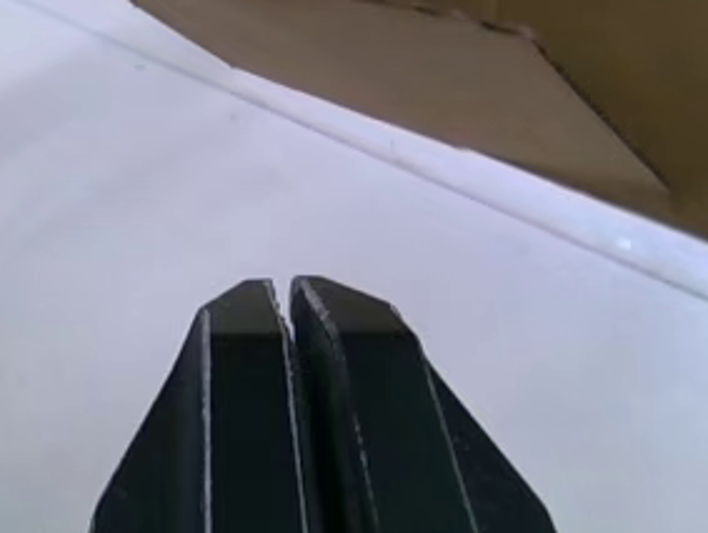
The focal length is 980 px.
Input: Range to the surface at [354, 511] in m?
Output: 0.066
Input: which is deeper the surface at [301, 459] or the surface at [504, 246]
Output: surface at [504, 246]
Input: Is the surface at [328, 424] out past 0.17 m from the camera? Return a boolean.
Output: false
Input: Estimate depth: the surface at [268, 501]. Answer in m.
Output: 0.065
